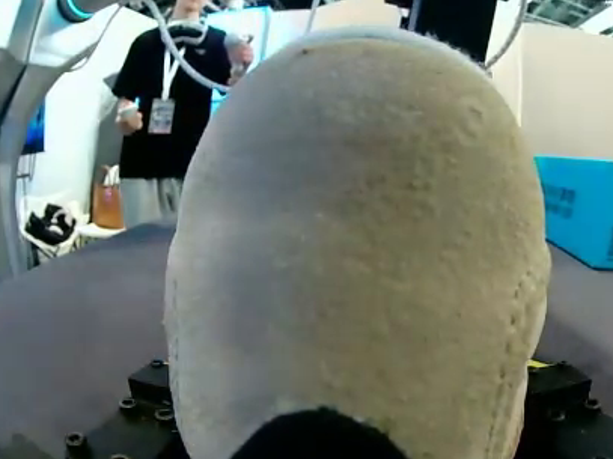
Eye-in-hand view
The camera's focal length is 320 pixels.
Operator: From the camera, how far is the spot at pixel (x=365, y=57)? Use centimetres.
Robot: roughly 4.9 centimetres
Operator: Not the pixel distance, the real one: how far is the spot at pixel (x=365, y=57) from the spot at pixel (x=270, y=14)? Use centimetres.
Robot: roughly 218.5 centimetres
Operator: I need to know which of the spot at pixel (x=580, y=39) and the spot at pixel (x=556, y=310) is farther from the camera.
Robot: the spot at pixel (x=580, y=39)
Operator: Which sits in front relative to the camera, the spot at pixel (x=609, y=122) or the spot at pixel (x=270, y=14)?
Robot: the spot at pixel (x=609, y=122)
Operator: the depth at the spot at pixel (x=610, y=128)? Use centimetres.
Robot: roughly 115.0 centimetres
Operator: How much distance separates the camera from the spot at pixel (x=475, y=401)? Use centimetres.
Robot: roughly 4.1 centimetres
